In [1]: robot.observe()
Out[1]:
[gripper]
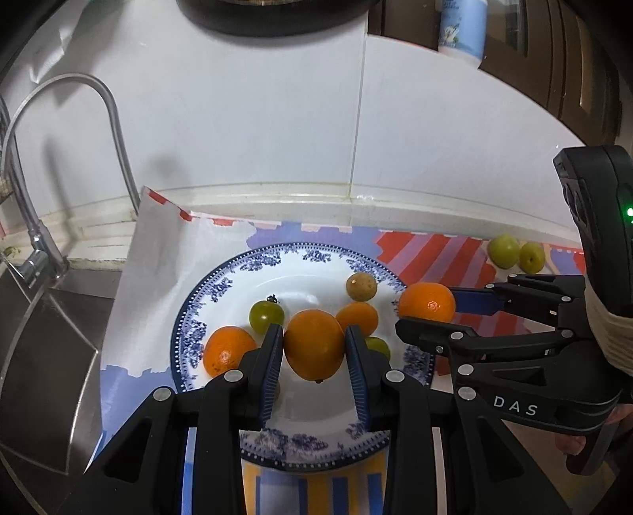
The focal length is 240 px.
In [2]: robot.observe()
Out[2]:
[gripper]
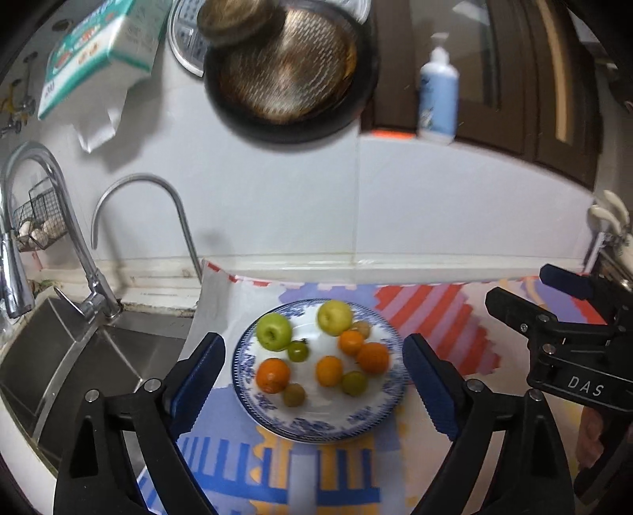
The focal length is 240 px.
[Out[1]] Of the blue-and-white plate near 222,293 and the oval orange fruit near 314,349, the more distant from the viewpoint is the blue-and-white plate.
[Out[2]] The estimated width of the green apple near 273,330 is five centimetres.
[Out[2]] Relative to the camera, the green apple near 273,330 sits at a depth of twenty-nine centimetres.
